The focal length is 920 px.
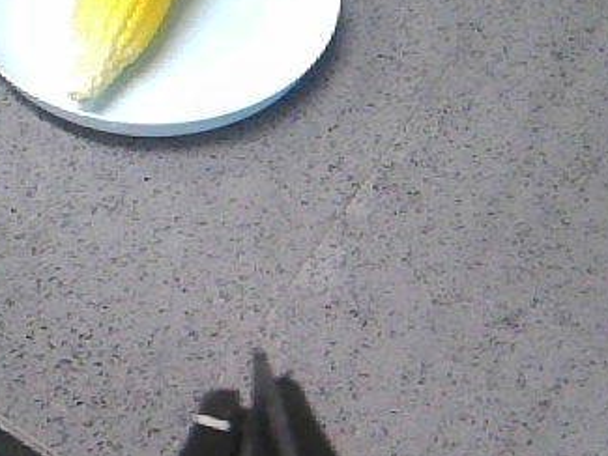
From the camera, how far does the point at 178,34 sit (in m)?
0.452

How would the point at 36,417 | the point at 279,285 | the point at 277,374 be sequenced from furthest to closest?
1. the point at 279,285
2. the point at 277,374
3. the point at 36,417

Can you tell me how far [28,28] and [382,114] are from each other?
0.177 m

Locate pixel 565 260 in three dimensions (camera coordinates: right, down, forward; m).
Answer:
(0.111, 0.014, 0.402)

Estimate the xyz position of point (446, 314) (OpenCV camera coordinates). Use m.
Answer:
(0.057, 0.035, 0.380)

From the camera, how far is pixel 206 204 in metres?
0.398

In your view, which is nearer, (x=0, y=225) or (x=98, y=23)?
(x=0, y=225)

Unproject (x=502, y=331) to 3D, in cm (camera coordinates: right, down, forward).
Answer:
(7.9, 4.2, 37.9)

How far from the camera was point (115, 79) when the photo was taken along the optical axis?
42.8 cm

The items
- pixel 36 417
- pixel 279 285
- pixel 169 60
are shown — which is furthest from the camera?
pixel 169 60

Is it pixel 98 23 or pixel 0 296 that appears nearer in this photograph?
pixel 0 296

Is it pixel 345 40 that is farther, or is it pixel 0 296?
pixel 345 40

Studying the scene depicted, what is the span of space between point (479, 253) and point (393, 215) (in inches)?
1.55

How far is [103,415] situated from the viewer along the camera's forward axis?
0.335 m

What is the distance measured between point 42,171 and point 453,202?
0.599 ft

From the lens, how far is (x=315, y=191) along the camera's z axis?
40.9 centimetres

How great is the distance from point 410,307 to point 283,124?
10.9 centimetres

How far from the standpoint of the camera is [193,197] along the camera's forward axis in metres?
0.400

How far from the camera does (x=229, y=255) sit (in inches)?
15.15

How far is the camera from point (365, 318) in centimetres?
37.5

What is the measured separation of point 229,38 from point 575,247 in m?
0.191

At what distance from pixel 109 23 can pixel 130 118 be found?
0.044 meters

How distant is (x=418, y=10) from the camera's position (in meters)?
0.485
